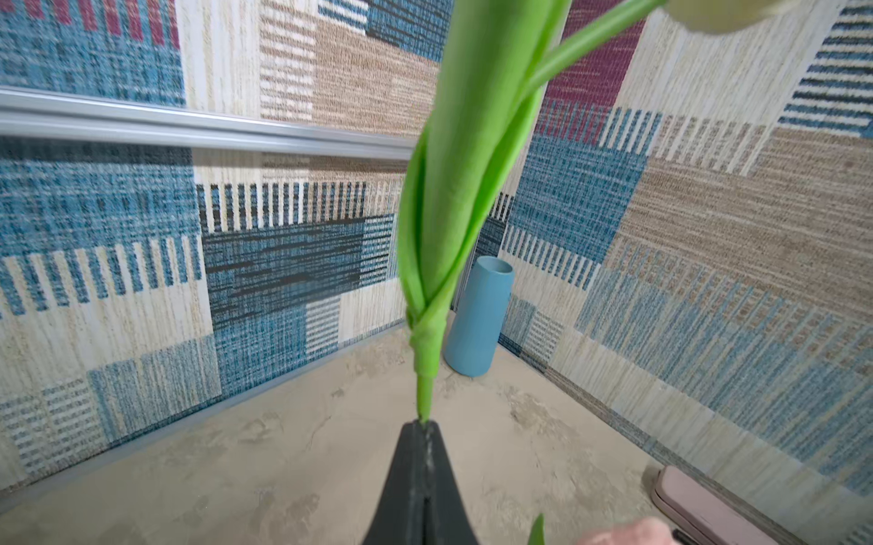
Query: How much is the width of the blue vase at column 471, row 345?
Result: 8.7cm
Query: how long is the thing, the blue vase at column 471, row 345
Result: 22.4cm
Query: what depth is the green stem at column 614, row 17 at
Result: 6.8cm
